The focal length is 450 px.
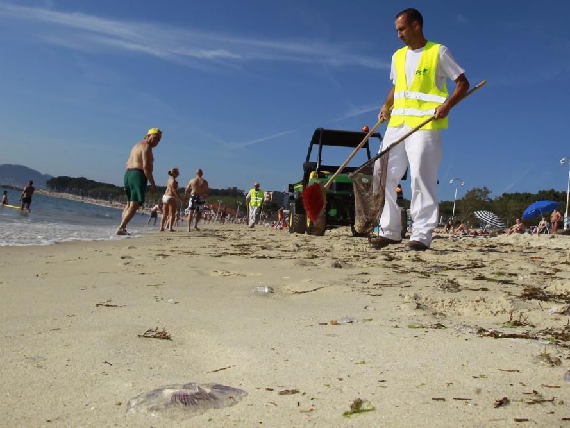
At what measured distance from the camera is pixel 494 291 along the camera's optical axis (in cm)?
276

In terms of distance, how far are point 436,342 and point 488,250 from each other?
199 inches

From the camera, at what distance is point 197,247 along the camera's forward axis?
6349mm

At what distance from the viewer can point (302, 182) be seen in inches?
390

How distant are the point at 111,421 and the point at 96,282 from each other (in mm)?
2121

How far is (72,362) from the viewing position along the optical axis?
1433 millimetres

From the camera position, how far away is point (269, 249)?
592 centimetres

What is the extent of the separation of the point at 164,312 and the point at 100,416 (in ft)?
3.58

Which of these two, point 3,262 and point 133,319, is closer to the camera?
point 133,319

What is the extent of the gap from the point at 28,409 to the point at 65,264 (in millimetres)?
3249

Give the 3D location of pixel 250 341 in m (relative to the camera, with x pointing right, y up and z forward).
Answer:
(-0.13, -0.48, 1.69)

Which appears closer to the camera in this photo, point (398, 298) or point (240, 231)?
point (398, 298)

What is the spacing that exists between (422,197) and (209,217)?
32.2 m

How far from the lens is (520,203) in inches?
2445

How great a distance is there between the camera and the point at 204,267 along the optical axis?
3.85 metres

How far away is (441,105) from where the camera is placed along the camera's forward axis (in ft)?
13.1

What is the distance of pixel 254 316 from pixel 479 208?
192 ft

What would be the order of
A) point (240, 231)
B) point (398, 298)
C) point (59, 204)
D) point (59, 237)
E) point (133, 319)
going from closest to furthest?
point (133, 319) < point (398, 298) < point (59, 237) < point (240, 231) < point (59, 204)

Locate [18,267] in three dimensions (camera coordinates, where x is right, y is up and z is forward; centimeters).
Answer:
(-222, -45, 382)

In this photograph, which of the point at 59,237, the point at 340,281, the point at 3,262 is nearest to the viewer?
the point at 340,281

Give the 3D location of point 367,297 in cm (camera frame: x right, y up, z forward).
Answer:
(47, -47, 255)

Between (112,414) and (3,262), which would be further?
(3,262)

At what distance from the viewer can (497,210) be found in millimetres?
58257
